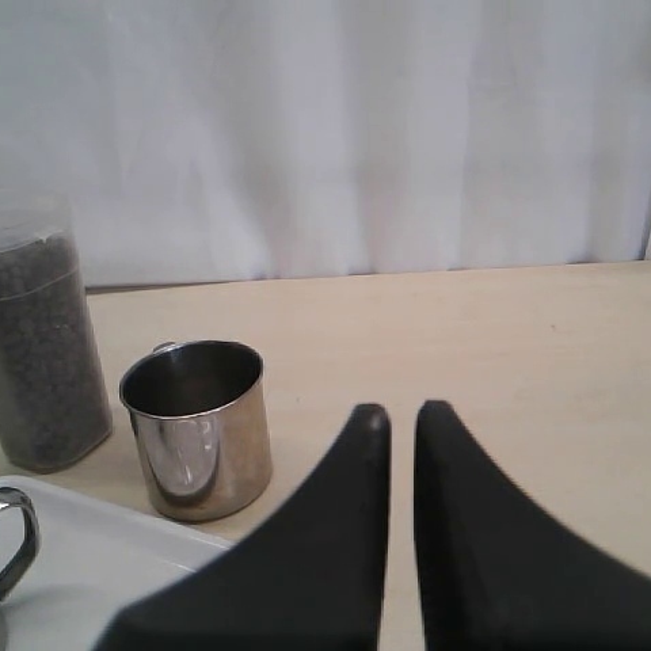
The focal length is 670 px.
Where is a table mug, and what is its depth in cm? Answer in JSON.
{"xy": [193, 396], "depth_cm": 44.3}
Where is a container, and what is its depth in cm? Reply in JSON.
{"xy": [18, 308], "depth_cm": 39.4}
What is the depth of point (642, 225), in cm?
73.0
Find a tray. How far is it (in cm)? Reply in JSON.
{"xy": [107, 555], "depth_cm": 38.2}
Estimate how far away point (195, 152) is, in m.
0.658
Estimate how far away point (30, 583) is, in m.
0.365
